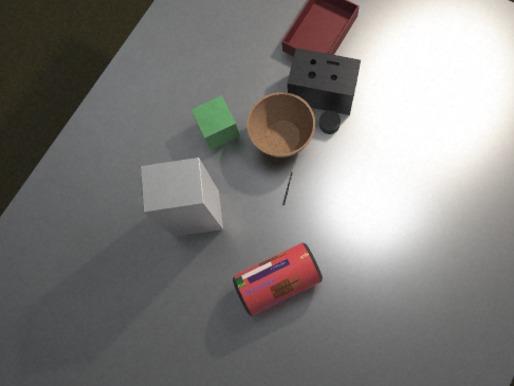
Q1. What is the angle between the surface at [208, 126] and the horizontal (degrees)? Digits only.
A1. 0

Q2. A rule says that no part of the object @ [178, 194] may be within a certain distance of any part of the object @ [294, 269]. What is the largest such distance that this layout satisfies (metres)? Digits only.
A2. 0.080

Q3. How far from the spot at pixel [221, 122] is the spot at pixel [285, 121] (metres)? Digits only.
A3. 0.113

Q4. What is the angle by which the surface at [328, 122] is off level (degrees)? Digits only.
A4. 1

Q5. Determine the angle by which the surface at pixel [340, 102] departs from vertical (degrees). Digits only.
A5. 0

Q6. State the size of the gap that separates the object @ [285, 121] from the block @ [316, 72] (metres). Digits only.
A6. 0.008

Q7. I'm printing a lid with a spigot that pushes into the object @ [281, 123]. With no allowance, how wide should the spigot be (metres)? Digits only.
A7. 0.101

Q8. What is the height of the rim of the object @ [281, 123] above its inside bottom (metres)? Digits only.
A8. 0.056

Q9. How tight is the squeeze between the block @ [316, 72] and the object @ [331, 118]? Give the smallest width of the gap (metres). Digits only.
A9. 0.006

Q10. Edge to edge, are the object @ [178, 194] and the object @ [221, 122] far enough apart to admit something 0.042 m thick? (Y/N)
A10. Y

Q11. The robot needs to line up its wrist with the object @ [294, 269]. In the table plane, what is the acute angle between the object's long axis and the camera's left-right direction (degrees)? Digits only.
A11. 25

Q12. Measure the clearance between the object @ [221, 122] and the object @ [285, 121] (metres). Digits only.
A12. 0.019

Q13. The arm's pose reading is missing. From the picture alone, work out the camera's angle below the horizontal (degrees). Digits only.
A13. 74

